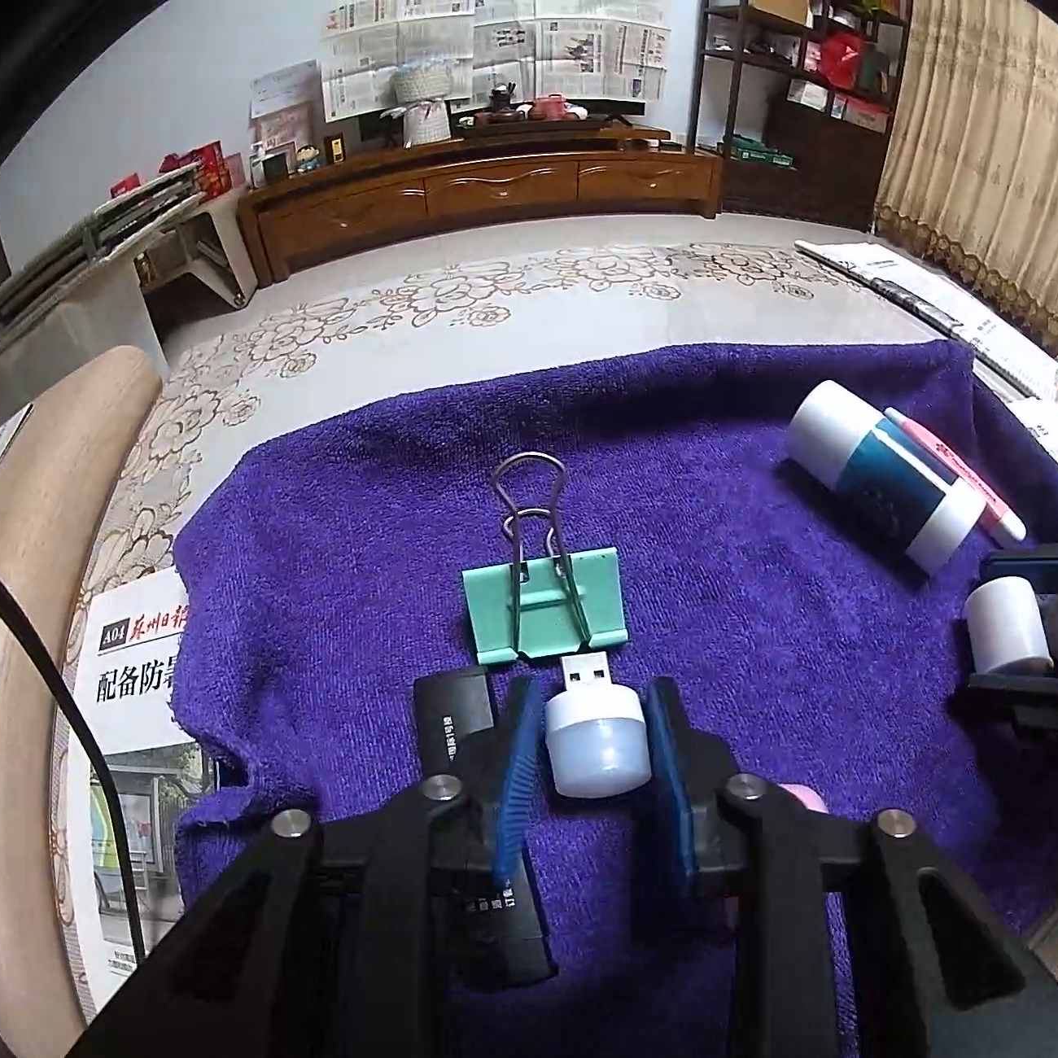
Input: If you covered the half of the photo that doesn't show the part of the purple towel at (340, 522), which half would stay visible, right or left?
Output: left
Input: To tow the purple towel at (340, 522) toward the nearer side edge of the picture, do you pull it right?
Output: no
